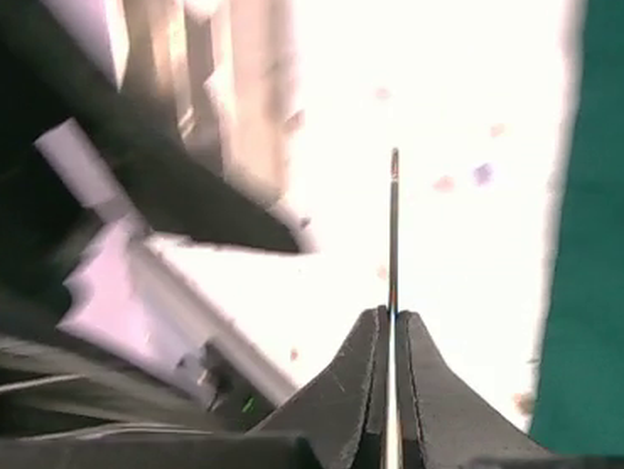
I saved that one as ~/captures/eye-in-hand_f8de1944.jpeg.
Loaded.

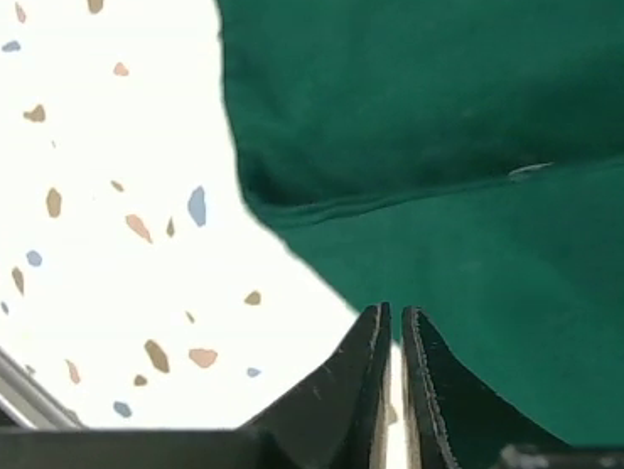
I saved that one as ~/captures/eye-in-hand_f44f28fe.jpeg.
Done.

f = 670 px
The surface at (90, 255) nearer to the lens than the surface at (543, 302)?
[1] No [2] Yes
1
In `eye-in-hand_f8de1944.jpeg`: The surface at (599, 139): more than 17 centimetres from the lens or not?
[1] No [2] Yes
2
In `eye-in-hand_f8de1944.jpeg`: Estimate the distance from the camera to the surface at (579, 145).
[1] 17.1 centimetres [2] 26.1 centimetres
2
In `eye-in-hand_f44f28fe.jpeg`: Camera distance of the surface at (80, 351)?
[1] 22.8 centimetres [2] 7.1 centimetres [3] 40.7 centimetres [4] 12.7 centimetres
3
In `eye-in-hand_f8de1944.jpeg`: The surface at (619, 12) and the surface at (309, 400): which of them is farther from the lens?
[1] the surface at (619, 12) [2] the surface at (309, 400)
1
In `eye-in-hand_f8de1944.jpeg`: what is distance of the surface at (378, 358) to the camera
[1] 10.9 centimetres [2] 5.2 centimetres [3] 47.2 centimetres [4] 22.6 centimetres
1
